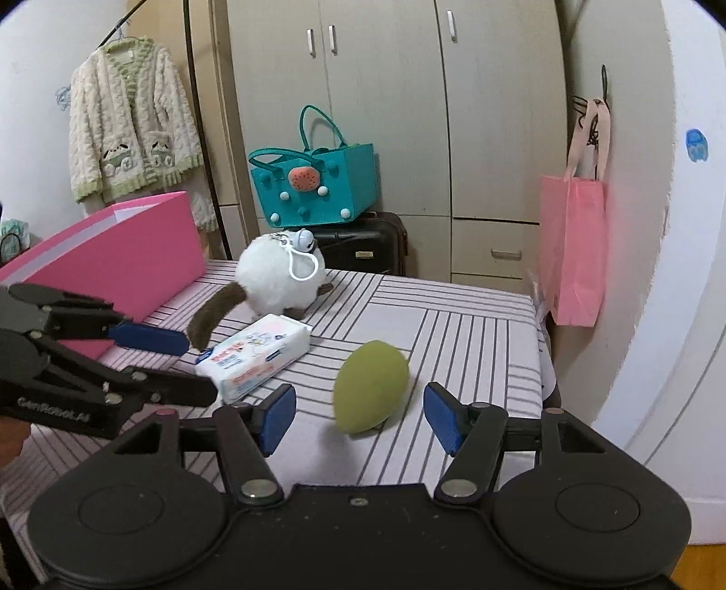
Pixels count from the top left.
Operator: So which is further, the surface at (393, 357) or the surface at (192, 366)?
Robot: The surface at (192, 366).
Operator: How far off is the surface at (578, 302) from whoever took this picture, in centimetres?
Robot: About 49.9 centimetres.
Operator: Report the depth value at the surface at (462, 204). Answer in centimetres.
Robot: About 93.7 centimetres.
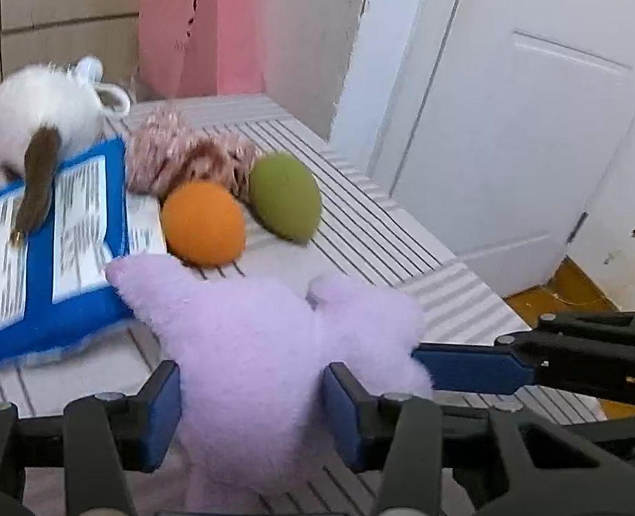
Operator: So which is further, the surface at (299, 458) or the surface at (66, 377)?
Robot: The surface at (66, 377).
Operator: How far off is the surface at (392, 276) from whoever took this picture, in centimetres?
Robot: About 30.3 centimetres.
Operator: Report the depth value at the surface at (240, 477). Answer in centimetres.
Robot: About 14.7 centimetres.
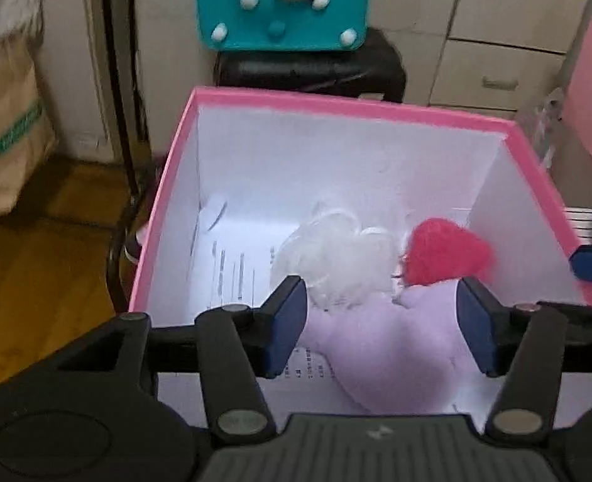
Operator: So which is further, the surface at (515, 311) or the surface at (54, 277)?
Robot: The surface at (54, 277).
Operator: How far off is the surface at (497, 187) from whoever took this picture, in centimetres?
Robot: About 28.5 centimetres.
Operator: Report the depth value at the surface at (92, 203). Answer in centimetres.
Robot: About 121.8 centimetres.
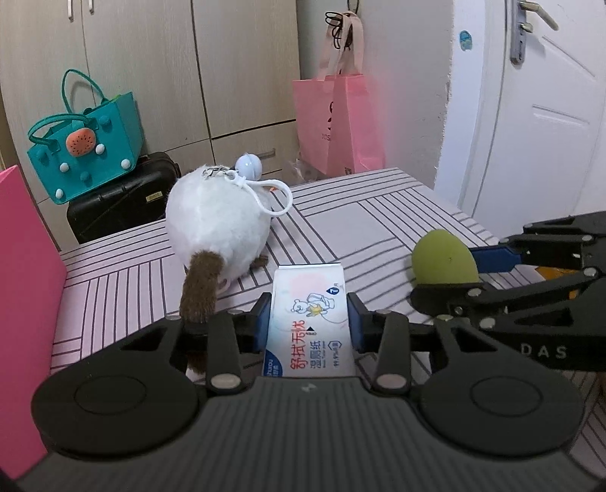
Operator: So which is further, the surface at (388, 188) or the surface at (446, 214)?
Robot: The surface at (388, 188).
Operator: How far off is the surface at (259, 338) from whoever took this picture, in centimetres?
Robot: About 10.5 centimetres.
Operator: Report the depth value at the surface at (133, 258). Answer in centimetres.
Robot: About 20.6 centimetres.
